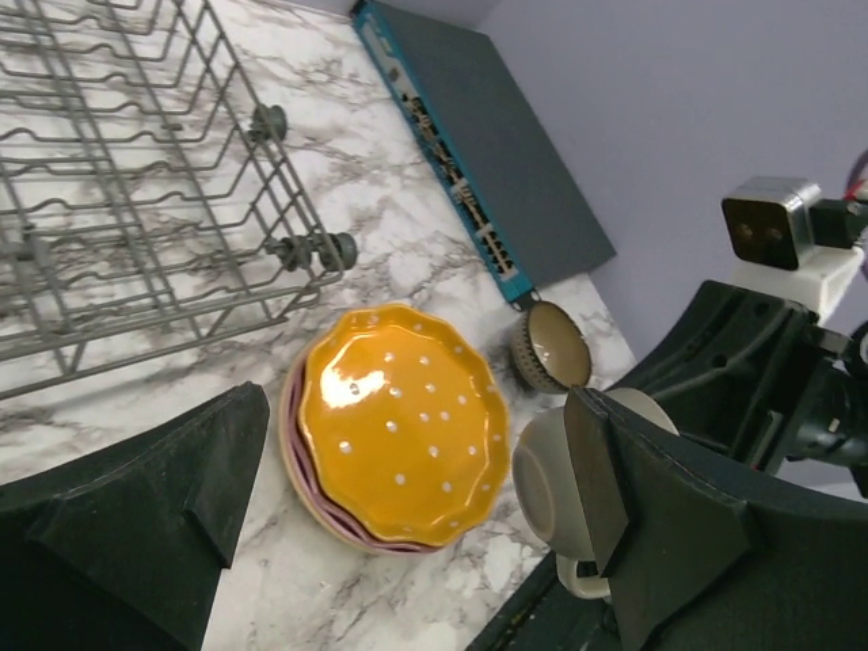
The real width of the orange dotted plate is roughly 19.3 centimetres.
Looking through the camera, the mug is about 20.3 centimetres away.
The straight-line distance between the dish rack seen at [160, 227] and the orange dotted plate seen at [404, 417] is 24.6 centimetres.
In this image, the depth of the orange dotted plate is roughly 43.4 centimetres.
